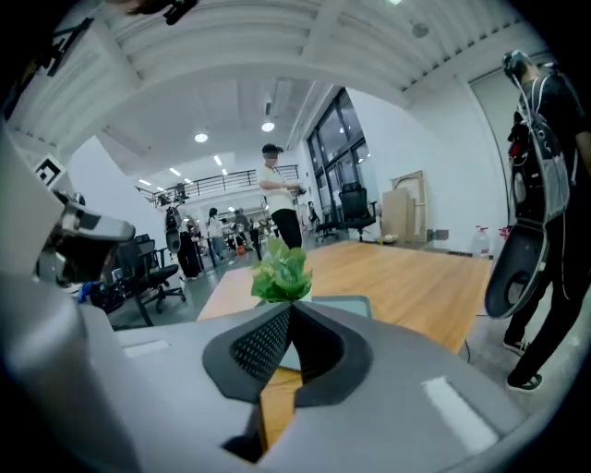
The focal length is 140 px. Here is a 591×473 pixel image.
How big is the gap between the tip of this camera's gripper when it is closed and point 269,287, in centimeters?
18.0

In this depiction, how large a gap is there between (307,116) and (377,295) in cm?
646.2

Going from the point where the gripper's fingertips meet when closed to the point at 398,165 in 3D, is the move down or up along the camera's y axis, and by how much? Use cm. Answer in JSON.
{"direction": "up", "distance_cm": 141.7}

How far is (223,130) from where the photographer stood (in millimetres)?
4649

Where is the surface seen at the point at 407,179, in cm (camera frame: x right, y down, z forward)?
(213.2, -103.8, 211.4)

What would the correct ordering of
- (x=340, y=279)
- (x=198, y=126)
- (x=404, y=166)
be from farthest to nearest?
(x=198, y=126)
(x=404, y=166)
(x=340, y=279)

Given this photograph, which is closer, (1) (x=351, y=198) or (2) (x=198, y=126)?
(1) (x=351, y=198)

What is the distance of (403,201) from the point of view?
2.213 m

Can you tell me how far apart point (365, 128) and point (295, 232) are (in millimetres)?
3202

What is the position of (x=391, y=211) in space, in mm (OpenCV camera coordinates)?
(1948, -475, 2481)

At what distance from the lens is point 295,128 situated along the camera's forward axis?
5.189 meters

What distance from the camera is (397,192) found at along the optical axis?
2.321m

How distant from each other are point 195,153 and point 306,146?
207.96 inches

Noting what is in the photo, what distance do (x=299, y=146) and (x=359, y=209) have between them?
17.850 ft

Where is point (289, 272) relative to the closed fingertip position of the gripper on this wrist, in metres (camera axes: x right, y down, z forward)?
(-0.004, 0.028, 0.179)

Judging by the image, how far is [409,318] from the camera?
239 millimetres

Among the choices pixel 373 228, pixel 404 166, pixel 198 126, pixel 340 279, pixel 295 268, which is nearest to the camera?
pixel 295 268

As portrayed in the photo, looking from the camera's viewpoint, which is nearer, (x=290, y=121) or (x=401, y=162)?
(x=401, y=162)

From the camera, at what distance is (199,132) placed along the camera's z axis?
424.3cm

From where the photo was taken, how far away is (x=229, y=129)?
4738 millimetres

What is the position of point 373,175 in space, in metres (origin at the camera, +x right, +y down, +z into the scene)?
(2.058, -1.559, 3.210)

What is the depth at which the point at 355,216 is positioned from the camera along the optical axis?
247.7cm

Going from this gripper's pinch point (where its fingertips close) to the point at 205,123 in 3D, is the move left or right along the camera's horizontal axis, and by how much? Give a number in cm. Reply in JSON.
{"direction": "left", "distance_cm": 340.9}

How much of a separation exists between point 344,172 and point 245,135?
15.572 feet

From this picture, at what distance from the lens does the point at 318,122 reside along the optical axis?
4.717 metres

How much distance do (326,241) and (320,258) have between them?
9.425 ft
